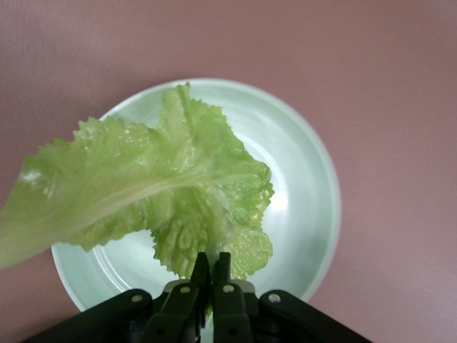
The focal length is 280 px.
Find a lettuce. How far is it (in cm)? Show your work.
Pixel: (181, 180)
Edge pixels: (19, 176), (270, 182)
Apparent size = sqrt((270 - 19)**2 + (182 - 176)**2) = 251 px
True size ~ 12.9 cm
Depth = focal length * true size / apparent size = 280 * 12.9 / 251 = 14.4 cm
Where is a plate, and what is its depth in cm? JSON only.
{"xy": [302, 218], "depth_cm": 22.2}
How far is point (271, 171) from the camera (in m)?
0.214
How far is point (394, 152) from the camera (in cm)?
24.8
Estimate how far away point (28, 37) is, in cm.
17.4
